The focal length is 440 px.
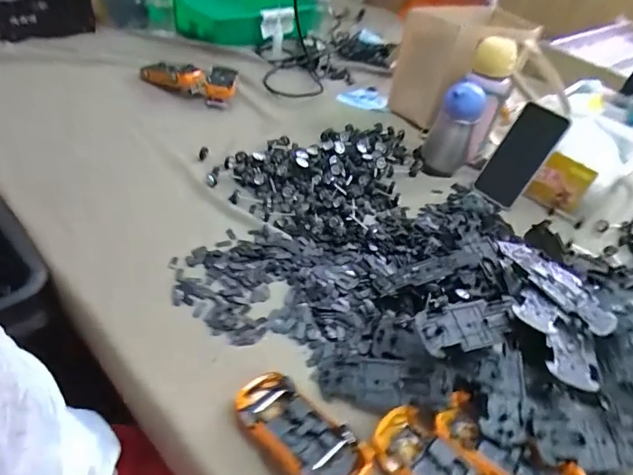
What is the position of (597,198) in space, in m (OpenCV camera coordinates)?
(0.456, -0.064, 0.717)

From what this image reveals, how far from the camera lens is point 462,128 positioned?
0.693 metres

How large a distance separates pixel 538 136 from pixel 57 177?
74.2 centimetres

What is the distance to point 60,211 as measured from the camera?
647 mm

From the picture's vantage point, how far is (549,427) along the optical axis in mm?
402

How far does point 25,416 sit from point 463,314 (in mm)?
365

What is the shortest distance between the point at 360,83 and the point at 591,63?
2.320 feet

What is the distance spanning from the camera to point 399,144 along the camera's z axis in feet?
2.604

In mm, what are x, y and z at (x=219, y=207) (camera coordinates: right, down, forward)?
(-133, -41, 602)

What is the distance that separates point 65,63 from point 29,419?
70.3cm

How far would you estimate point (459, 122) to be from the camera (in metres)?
0.685

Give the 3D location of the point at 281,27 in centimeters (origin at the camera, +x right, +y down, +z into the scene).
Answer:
(-7.5, -45.1, 94.6)

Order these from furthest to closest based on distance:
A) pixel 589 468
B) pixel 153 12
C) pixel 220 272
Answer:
pixel 153 12, pixel 220 272, pixel 589 468

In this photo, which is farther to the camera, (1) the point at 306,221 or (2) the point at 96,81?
(2) the point at 96,81

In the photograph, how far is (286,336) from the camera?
473mm

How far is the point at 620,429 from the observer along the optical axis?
1.318ft

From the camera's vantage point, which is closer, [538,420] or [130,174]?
[538,420]

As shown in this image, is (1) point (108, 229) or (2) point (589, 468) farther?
(1) point (108, 229)

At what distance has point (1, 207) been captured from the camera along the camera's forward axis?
0.531m

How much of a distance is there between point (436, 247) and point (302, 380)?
26.6cm

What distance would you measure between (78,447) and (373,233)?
0.395 m

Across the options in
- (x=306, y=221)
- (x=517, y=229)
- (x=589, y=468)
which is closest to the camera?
(x=589, y=468)

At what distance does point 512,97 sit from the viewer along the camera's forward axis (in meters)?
0.881
